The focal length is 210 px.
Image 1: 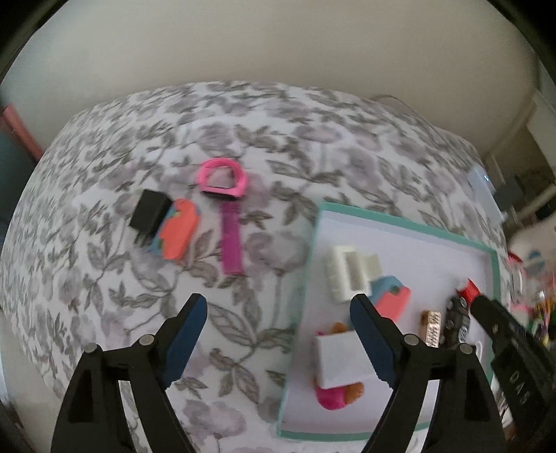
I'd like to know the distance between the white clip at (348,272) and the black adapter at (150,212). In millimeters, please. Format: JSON {"answer_mm": 220}
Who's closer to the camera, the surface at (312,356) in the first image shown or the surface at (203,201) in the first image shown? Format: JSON {"answer": "surface at (312,356) in the first image shown"}
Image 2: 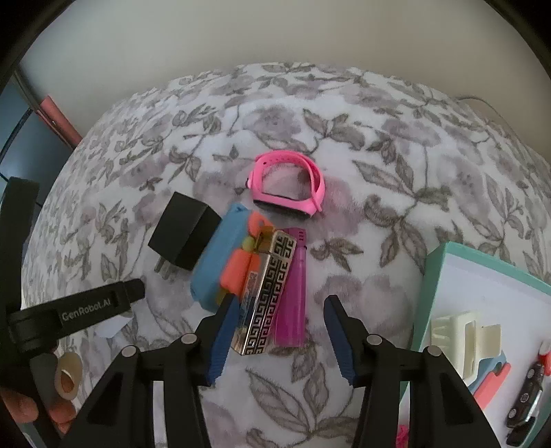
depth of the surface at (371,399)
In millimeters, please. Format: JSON {"answer_mm": 44}
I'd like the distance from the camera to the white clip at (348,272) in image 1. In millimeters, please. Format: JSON {"answer_mm": 187}
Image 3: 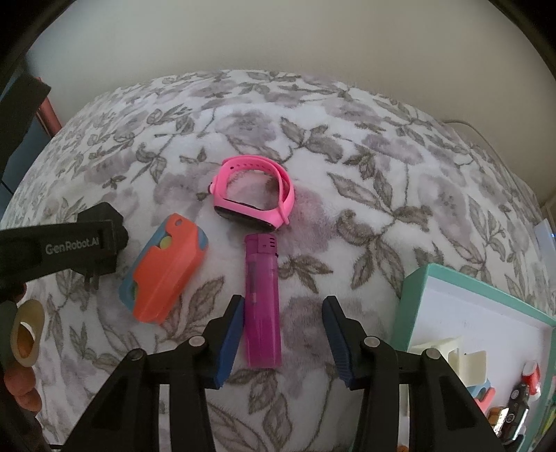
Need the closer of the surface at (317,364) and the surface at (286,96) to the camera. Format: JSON {"answer": "surface at (317,364)"}
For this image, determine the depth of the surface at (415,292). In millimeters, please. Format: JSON {"answer_mm": 103}
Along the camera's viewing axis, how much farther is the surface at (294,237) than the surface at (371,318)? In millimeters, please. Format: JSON {"answer_mm": 23}
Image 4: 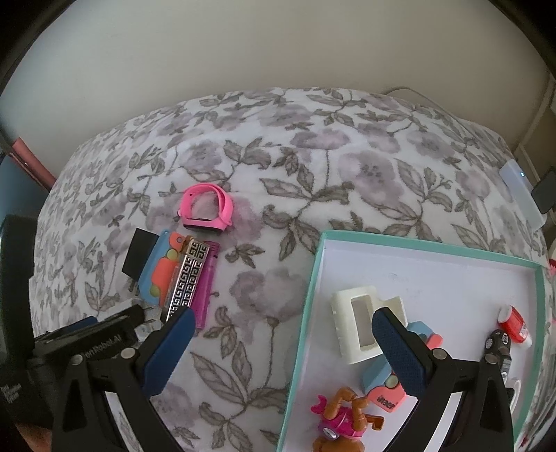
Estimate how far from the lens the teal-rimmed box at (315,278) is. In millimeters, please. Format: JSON {"answer_mm": 150}
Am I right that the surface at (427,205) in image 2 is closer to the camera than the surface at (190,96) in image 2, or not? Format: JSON {"answer": true}
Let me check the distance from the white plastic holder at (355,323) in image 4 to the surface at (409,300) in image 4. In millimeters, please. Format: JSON {"answer_mm": 66}
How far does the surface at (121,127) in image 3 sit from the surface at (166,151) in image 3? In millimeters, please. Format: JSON {"answer_mm": 171}
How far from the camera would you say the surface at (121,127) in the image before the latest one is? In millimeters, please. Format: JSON {"answer_mm": 230}
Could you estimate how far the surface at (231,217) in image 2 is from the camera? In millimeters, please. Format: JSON {"answer_mm": 133}
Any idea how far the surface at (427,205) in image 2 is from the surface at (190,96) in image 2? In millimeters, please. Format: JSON {"answer_mm": 390}
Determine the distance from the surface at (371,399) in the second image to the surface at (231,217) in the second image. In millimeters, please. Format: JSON {"answer_mm": 122}
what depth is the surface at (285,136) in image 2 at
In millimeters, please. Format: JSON {"answer_mm": 195}
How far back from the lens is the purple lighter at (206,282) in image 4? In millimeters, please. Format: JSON {"answer_mm": 183}
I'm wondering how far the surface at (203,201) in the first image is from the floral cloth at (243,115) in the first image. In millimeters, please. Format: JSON {"answer_mm": 169}
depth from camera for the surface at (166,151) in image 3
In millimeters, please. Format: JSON {"answer_mm": 181}
